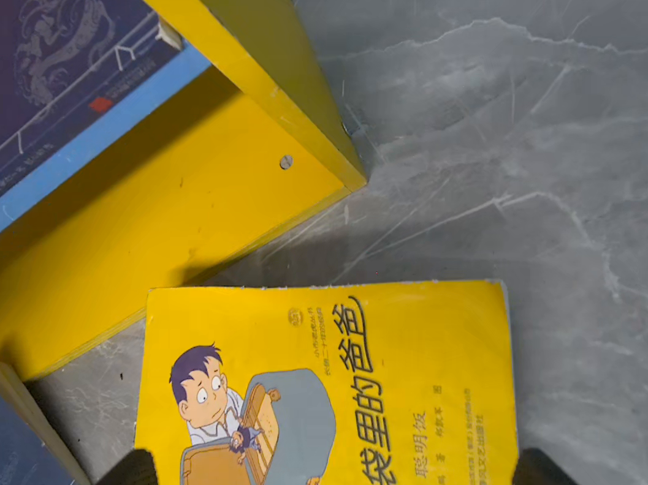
### If you crop this photo a little at a time from the top edge, which of the top navy book at [17, 40] or the yellow cartoon book at [328, 431] gets cut off first?
[A] the yellow cartoon book
[B] the top navy book
B

### If a gripper meant to grasp the rightmost of the yellow cartoon book at [328, 431] or the top navy book at [17, 40] in the image slipped onto the other one, which did it end up grasping?
[A] the top navy book
[B] the yellow cartoon book
A

### In the picture, is moving to the top navy book at [17, 40] from the centre a move away from or towards the right edge?
[A] away from
[B] towards
A

